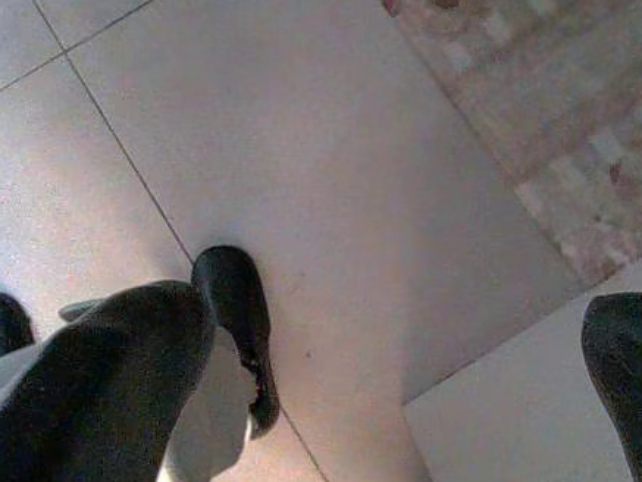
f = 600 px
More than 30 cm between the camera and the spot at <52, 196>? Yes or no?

yes

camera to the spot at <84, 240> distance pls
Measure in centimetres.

About 61.4 cm from the camera.

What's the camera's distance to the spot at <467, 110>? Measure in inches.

I'd say 24.1 in.

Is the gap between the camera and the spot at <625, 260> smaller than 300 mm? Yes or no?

no

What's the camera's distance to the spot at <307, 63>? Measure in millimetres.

The spot at <307, 63> sits about 609 mm away.

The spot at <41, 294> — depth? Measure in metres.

0.615 m or so.

